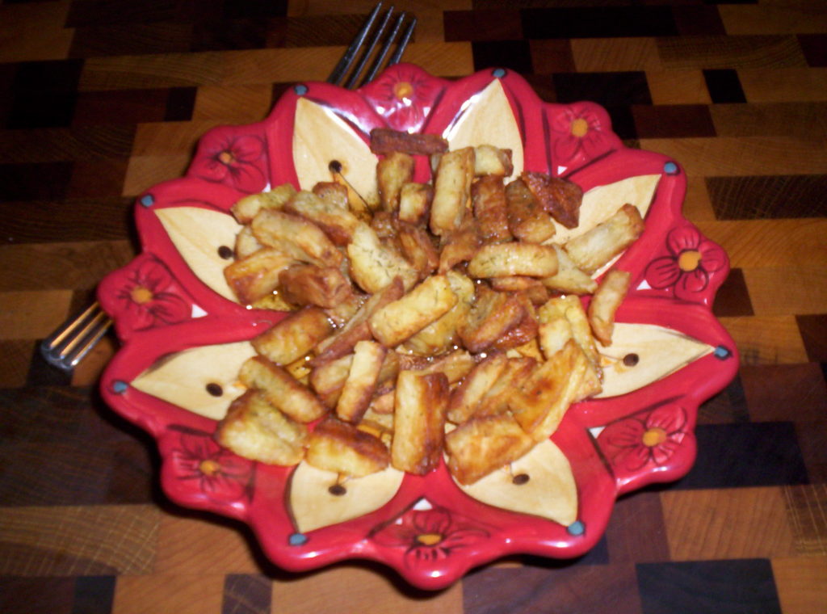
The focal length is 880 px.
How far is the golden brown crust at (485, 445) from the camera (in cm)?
28.1
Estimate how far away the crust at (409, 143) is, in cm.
35.3
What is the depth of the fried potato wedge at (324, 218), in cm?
33.6
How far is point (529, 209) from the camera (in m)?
0.334
